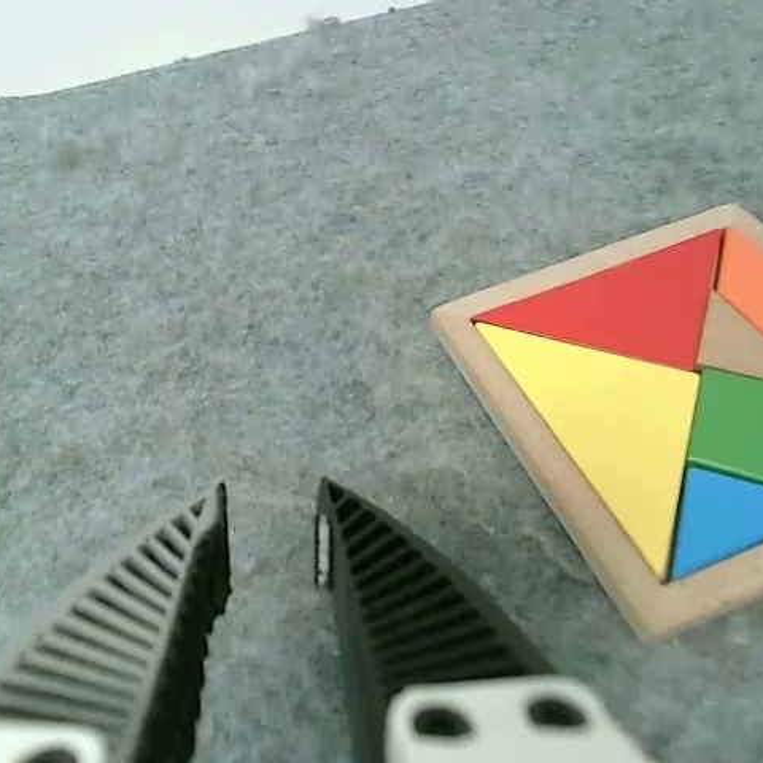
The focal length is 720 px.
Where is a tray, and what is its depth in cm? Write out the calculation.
Position in the image: (550, 477)
Edges: (608, 247), (742, 604)
Size in the image = √((742 - 608)² + (604 - 247)²) = 381 px
Actual size ≈ 11.0 cm
Distance = focal length · actual size / size in the image = 720 · 11.0 / 381 = 20.8 cm
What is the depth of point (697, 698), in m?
0.163
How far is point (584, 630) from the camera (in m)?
0.174
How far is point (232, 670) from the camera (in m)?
0.173
